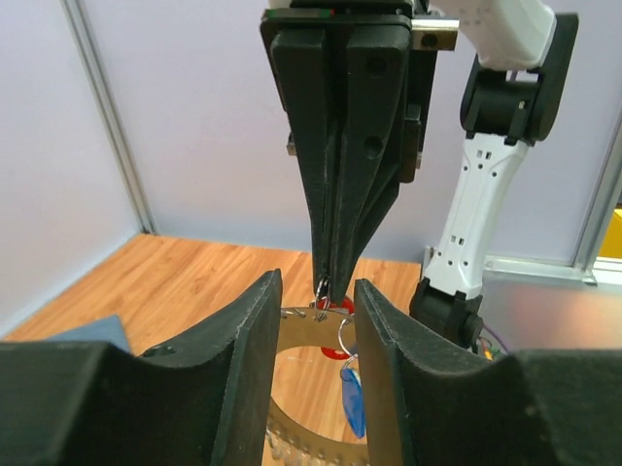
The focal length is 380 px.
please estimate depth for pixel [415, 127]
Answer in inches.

Somewhere near 7.2 in.

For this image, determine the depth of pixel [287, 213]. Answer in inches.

It's roughly 34.9 in from the lens.

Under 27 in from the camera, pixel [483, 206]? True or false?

True.

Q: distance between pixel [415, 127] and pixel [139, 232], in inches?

Estimated: 38.6 in.

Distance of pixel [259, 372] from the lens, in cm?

Depth: 10.6 cm.

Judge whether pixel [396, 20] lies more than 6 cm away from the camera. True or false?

True.

